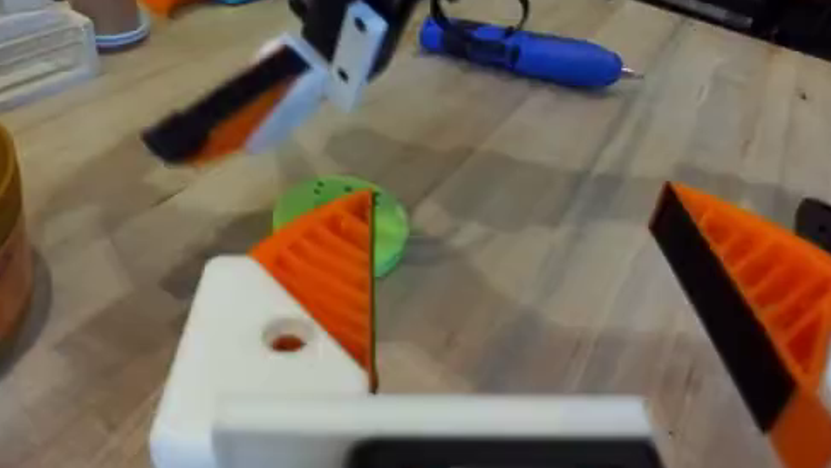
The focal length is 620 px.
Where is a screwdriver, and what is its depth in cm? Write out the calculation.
Pixel: (523, 52)
Edges: (420, 27), (623, 74)
Size in pixels = sqrt((623 - 420)**2 + (74 - 27)**2) = 208 px
Real size ~ 20.6 cm
Depth = focal length * real size / size in pixels = 620 * 20.6 / 208 = 61.4 cm
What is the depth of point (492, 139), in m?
0.54
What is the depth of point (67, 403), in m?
0.30
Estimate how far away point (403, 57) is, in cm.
64.4
